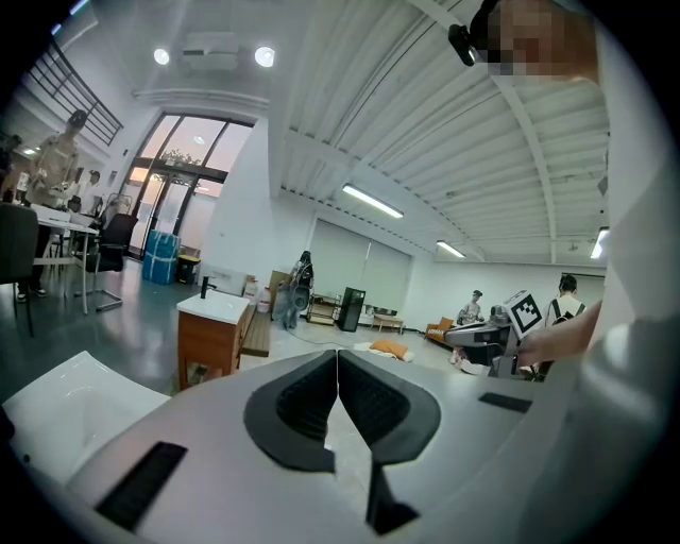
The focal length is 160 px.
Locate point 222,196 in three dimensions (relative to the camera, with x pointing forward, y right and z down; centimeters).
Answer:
(308.0, -268.2, -187.1)

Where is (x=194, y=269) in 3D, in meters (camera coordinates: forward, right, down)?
(2.780, -3.035, -0.131)

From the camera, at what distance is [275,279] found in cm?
361.4

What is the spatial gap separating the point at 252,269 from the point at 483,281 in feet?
20.80

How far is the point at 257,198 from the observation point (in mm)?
3402

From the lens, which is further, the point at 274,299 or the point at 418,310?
the point at 418,310

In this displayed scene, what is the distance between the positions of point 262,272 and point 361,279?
268.9cm

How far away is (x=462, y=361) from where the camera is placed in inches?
103.33

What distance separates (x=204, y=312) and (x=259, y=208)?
3.35 m

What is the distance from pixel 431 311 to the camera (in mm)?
5104

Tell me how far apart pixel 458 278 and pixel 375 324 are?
3.17 metres

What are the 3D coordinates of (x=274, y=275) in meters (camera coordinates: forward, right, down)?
(3.609, -1.452, 0.007)

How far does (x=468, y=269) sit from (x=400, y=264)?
7.477ft

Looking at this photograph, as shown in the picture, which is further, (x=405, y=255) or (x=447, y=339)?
(x=405, y=255)

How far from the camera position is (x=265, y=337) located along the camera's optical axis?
7.021 ft

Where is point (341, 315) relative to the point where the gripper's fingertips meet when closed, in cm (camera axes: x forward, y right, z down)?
(388.7, 11.3, 95.5)

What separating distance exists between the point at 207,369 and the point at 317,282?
124.86 inches

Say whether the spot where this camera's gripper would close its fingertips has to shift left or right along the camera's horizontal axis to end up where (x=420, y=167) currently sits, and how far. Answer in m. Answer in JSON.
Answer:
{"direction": "right", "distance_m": 1.154}

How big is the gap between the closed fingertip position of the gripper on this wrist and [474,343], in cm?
28.8

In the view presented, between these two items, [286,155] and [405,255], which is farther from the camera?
[405,255]

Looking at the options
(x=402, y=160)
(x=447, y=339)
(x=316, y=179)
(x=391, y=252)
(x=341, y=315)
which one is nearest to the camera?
(x=447, y=339)

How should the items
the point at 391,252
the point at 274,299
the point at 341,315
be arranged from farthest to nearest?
the point at 391,252
the point at 341,315
the point at 274,299

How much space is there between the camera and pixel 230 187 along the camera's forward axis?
3129 mm

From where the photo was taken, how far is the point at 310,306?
13.050ft

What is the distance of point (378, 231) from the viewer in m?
4.70

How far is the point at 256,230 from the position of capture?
344.5cm

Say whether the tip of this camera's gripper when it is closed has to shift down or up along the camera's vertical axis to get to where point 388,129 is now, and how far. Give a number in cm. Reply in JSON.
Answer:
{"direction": "up", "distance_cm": 173.0}
